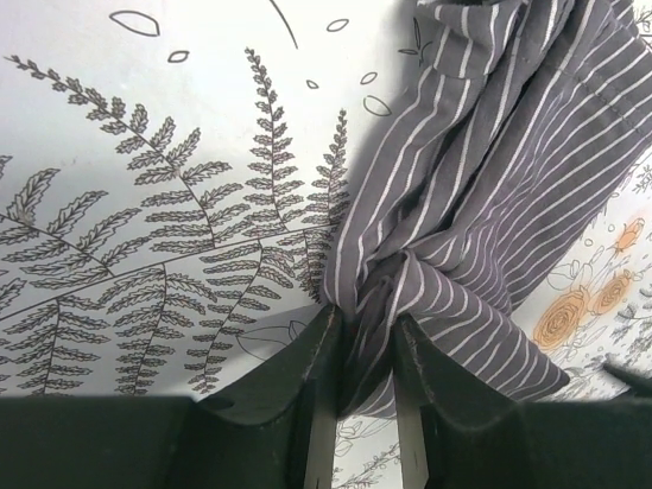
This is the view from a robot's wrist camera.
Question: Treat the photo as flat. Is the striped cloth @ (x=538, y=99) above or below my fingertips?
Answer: above

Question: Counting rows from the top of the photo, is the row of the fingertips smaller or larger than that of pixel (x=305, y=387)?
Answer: smaller

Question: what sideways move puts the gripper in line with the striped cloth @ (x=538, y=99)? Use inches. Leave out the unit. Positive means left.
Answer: -2

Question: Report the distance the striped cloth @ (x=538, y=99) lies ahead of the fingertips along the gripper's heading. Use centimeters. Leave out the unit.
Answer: 3

